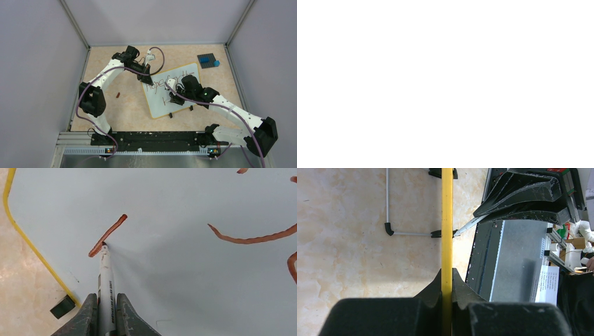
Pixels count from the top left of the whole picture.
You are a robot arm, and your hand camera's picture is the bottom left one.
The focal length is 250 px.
Between the marker at 105,275 and the point at 45,218, how far is it?
about 9.7 centimetres
Between the point at 49,272 and the point at 126,218, how far is it?
about 14.4 centimetres
Between the point at 231,296 and the point at 147,188, how far is it?
about 8.1 centimetres
Between the point at 248,249 and the point at 105,300, how far is it?
about 7.9 centimetres
